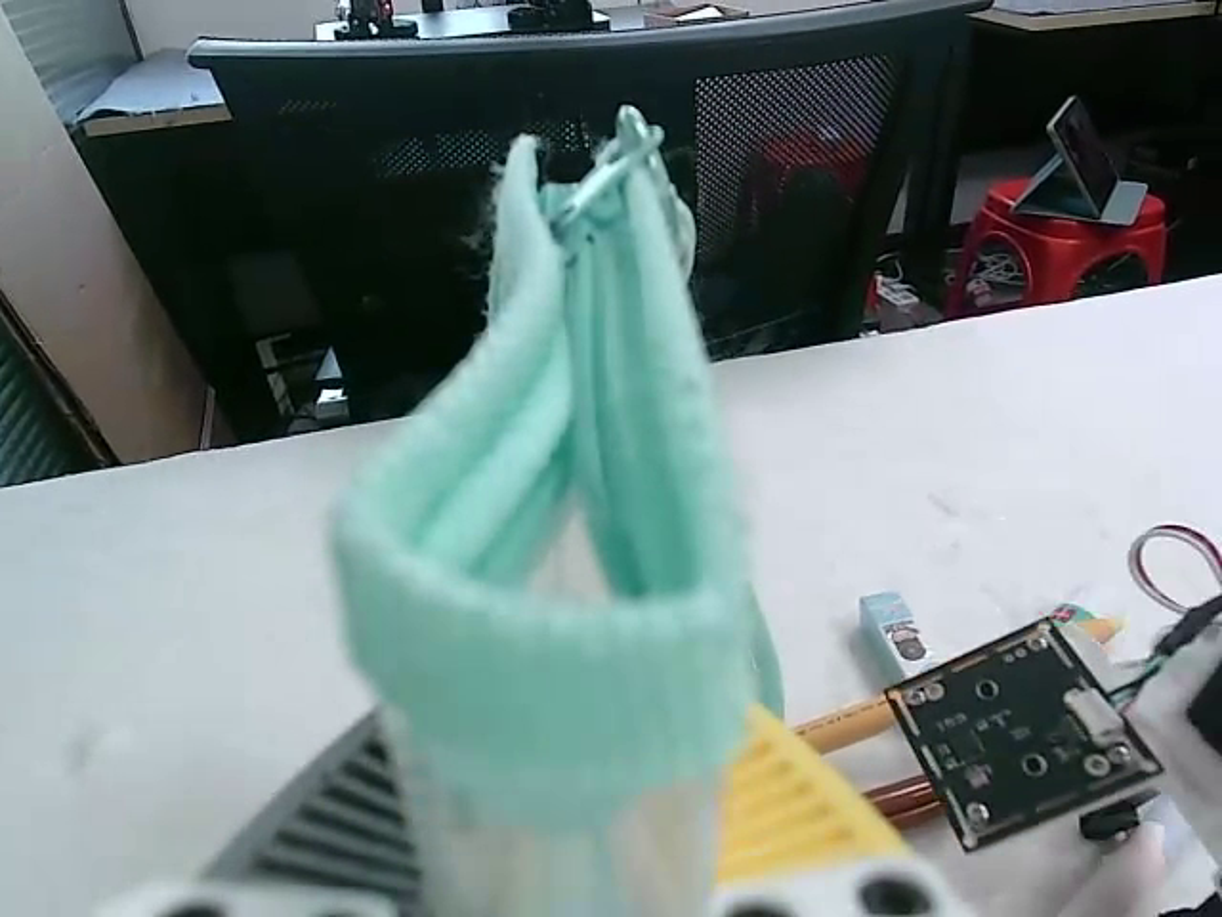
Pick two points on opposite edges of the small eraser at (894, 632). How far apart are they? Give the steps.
Physical span ≈ 2.1 cm
Endpoints: (868, 647), (915, 622)
Span in the image = √((915 - 868)² + (647 - 622)²) = 53 px
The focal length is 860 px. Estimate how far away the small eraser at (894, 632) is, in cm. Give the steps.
Depth = focal length · physical span / span in the image = 860 · 2.1 / 53 = 34.1 cm
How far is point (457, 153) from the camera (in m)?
0.573
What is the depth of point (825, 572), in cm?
38.3
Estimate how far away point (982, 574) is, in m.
0.374
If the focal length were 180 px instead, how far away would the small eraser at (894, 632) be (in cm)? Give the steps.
Depth = focal length · physical span / span in the image = 180 · 2.1 / 53 = 7.1 cm
